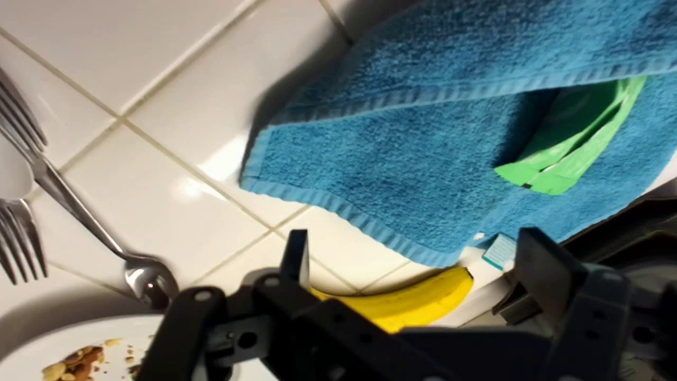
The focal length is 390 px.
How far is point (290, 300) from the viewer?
10.5 cm

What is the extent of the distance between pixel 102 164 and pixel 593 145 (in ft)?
0.895

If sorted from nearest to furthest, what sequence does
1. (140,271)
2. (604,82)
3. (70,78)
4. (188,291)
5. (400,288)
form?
(188,291)
(70,78)
(604,82)
(140,271)
(400,288)

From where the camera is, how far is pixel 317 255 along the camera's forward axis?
0.291 metres

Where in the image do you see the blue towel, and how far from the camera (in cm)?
(412, 154), 22.9 cm

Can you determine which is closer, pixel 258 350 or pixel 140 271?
pixel 258 350

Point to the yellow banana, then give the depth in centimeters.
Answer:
(407,304), 32.9 centimeters

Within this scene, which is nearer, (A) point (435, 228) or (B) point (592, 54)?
(B) point (592, 54)

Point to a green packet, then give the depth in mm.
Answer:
(566,145), 220 mm

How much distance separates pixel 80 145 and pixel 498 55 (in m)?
0.204

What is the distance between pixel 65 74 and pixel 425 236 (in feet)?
0.718

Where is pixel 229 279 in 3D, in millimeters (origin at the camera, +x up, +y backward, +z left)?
(-63, -285, 82)

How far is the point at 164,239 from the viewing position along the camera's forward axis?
24.6cm

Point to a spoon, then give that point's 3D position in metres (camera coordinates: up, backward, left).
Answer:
[151,281], at (-0.057, -0.250, 0.123)

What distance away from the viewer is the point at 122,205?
8.76 inches

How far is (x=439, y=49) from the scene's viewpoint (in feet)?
0.547

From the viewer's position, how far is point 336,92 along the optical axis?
180mm

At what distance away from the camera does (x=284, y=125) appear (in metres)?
0.190

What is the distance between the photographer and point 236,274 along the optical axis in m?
0.283

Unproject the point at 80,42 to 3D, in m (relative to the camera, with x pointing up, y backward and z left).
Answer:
(0.064, -0.164, 0.110)

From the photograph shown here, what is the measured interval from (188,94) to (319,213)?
0.113 m
